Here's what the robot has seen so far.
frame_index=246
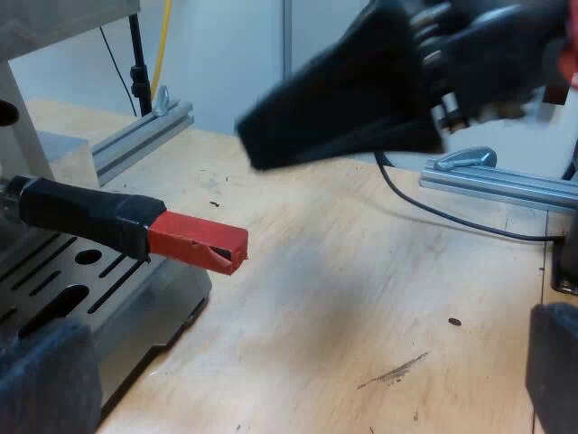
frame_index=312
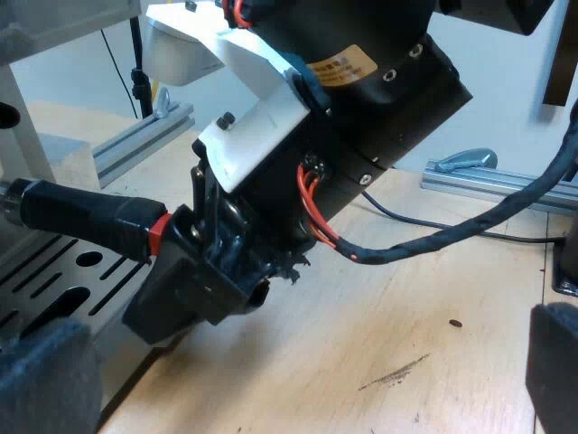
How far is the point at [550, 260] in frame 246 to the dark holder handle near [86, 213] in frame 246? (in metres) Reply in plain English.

Taking depth into account, the point at [550, 260] in frame 246 and the dark holder handle near [86, 213] in frame 246 are 0.418 m apart.

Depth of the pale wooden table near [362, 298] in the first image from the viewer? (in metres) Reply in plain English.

The pale wooden table near [362, 298] in the first image lies at roughly 0.462 m from the camera.

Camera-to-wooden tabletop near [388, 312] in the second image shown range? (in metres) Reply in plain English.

The depth of the wooden tabletop near [388, 312] in the second image shown is 0.452 m.

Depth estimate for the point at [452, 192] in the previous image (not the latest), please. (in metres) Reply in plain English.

The camera sees the point at [452, 192] in the previous image (not the latest) at a depth of 0.615 m.

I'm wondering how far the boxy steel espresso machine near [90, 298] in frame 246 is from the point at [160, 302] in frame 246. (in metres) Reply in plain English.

The real-world distance between the point at [160, 302] in frame 246 and the boxy steel espresso machine near [90, 298] in frame 246 is approximately 0.045 m.

